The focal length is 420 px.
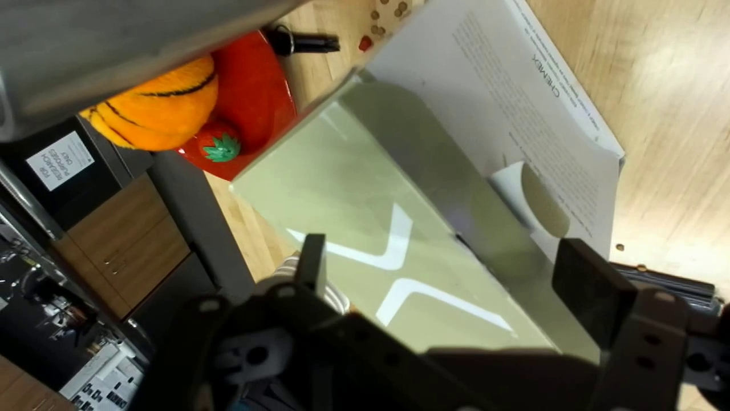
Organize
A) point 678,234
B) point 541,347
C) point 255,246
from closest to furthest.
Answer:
1. point 541,347
2. point 678,234
3. point 255,246

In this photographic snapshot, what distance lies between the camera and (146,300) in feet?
10.39

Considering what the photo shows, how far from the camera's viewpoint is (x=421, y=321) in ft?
0.67

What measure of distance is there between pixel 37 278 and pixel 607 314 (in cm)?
341.8

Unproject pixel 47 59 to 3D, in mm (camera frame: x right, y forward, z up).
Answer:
(-98, 129, 45)

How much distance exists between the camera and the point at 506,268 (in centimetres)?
15.5

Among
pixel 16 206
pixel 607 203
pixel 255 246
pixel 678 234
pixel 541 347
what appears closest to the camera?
pixel 541 347

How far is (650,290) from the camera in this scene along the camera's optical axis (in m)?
0.12

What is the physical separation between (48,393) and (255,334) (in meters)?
3.97

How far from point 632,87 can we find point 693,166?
65mm

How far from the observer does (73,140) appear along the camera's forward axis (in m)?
2.32

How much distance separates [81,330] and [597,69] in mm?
3806

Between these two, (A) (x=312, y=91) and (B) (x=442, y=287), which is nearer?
(B) (x=442, y=287)

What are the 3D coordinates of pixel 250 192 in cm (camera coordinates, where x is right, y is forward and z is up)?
(-5.5, 20.2, 0.6)

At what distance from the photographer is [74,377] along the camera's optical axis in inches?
127.87

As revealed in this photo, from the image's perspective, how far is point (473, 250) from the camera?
150mm

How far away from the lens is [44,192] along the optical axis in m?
2.28

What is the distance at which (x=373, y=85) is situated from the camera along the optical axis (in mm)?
136

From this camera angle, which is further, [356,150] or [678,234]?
[678,234]

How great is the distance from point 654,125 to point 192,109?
339mm

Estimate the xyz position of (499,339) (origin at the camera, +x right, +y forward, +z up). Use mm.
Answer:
(58, 179, -57)

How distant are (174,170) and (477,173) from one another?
2850 mm
